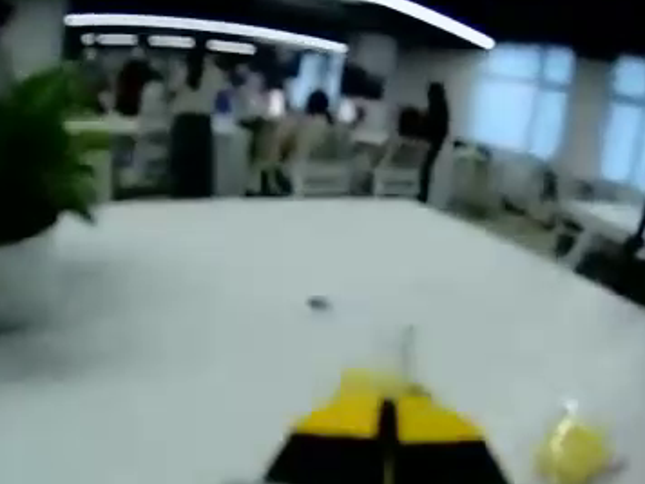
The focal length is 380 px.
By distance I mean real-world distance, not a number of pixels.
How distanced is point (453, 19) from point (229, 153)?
11.140ft

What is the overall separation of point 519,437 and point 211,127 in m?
2.719

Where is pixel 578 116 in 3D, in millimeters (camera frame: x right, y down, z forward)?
(3061, -1509, 3637)

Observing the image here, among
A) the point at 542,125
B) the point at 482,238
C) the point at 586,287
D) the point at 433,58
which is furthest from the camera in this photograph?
the point at 433,58

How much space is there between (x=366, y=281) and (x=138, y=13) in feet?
19.053

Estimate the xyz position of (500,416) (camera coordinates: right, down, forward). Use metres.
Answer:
(0.200, 0.210, 0.376)

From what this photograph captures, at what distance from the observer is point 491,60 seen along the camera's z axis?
178.57 inches

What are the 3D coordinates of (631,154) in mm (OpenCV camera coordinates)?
(3438, -952, 3137)

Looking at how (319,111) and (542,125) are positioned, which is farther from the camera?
(542,125)

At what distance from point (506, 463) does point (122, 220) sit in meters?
0.844

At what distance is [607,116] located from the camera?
3324mm

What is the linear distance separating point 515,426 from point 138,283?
0.568 m

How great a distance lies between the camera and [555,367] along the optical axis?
0.466 meters

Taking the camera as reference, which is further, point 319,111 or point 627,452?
point 319,111

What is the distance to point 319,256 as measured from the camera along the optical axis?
2.532ft

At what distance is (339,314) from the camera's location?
57.4cm

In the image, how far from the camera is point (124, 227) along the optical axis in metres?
0.753

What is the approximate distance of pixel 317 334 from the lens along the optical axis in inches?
20.35

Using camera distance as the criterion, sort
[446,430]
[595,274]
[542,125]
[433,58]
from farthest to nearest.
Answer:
1. [433,58]
2. [542,125]
3. [595,274]
4. [446,430]

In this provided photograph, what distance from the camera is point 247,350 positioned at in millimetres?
462

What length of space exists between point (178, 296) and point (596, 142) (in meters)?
4.654

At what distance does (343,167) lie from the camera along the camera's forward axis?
2.844 meters

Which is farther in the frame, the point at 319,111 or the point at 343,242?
the point at 319,111
